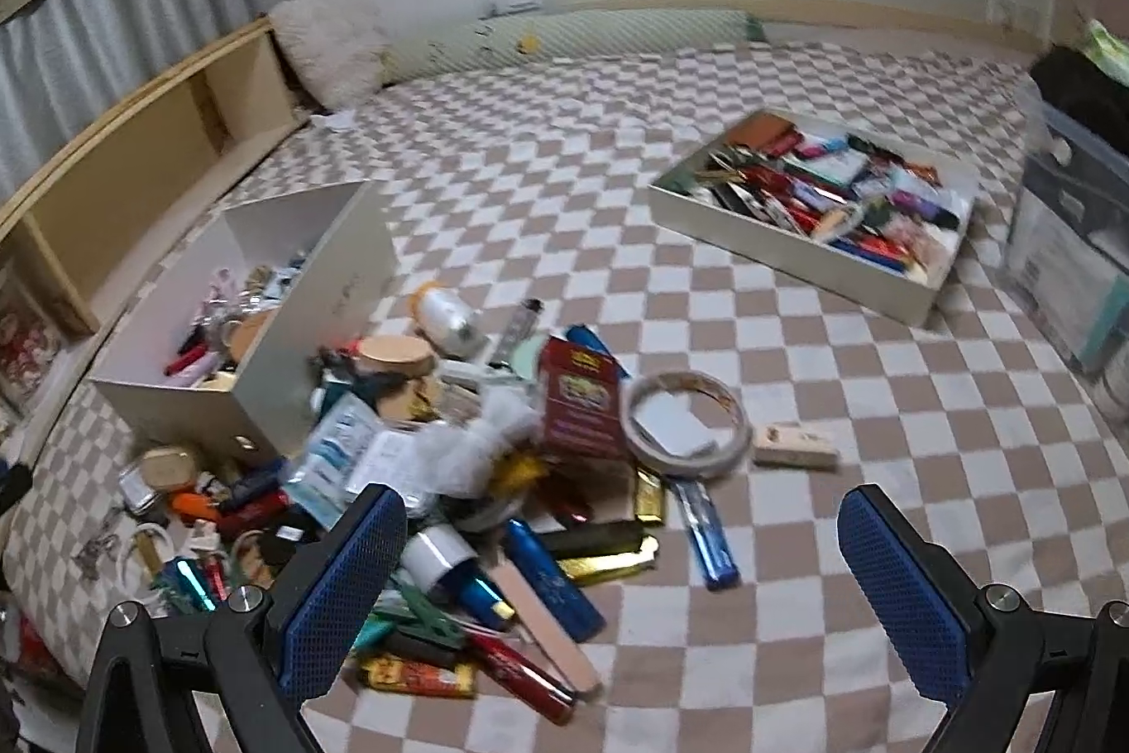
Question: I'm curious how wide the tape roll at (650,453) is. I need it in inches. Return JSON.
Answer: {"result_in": 3.5}

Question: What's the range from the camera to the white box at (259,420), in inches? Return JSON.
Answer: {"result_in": 12.4}

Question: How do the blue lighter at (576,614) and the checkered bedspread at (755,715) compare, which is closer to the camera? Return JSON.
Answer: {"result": "checkered bedspread"}

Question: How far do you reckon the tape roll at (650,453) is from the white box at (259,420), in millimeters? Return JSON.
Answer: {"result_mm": 296}

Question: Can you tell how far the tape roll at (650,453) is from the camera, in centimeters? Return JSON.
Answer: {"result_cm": 31.7}

